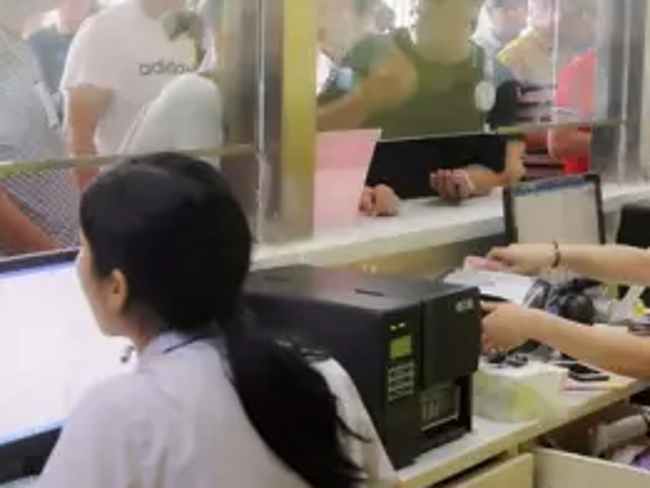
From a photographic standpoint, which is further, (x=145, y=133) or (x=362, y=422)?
(x=145, y=133)

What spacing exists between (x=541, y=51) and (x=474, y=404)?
1.70 meters

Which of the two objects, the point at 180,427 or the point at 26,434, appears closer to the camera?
the point at 180,427

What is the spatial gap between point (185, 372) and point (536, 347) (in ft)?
4.62

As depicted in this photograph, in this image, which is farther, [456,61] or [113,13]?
[456,61]

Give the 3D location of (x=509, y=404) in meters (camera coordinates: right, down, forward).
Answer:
(0.31, 0.27, 2.29)

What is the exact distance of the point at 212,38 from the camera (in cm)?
276

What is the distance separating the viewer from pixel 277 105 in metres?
2.77

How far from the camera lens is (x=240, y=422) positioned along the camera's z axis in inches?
55.2

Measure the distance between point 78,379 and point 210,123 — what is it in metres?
0.88

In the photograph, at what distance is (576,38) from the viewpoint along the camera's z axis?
12.7 feet

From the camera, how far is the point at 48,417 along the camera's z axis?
77.1 inches

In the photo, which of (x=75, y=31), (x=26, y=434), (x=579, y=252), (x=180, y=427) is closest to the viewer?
(x=180, y=427)

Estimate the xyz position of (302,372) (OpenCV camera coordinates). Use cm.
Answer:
(-2, 13, 144)

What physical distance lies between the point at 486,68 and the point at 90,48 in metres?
1.28

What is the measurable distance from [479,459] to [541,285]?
78 cm

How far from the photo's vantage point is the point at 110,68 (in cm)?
258

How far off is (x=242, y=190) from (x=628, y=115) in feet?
5.16

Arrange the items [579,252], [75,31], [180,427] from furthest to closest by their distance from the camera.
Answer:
[579,252] > [75,31] > [180,427]

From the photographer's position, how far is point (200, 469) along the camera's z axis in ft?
4.52

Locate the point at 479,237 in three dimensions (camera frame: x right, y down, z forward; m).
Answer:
(0.35, -0.01, 3.18)

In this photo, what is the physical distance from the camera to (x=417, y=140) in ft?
11.2

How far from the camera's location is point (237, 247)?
1437mm
